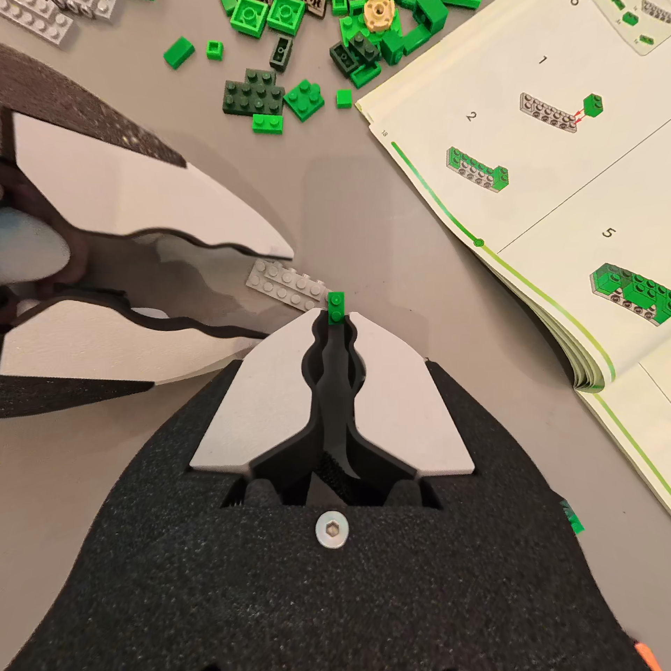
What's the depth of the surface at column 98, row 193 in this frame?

Somewhere near 8.6 cm.

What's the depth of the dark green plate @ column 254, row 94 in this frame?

Somewhere near 15.3 cm.

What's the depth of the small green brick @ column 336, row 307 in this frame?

Somewhere near 13.9 cm.

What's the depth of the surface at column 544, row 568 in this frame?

Somewhere near 4.8 cm.

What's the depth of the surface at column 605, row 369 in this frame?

Somewhere near 12.3 cm.

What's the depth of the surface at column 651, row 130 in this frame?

Somewhere near 14.1 cm.

